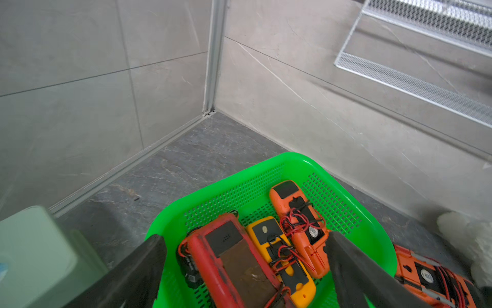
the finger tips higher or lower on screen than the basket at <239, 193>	lower
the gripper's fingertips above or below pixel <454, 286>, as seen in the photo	above
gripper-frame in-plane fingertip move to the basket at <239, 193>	1 cm left; 15 cm down
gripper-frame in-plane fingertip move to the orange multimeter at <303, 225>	11 cm right; 19 cm down
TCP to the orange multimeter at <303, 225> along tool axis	17 cm
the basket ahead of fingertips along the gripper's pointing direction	21 cm
